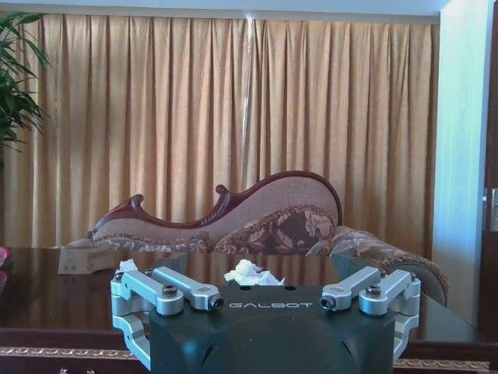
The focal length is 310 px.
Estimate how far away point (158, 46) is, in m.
2.514
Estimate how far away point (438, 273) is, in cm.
116.1
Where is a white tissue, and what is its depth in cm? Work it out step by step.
Location: (247, 274)
Opposite edges: (234, 270), (283, 282)
Apparent size = √((283 - 234)² + (282 - 270)²) = 50 px
Real size ≈ 10.5 cm
Distance = focal length · real size / apparent size = 310 · 10.5 / 50 = 65.1 cm
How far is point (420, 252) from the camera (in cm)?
255.2
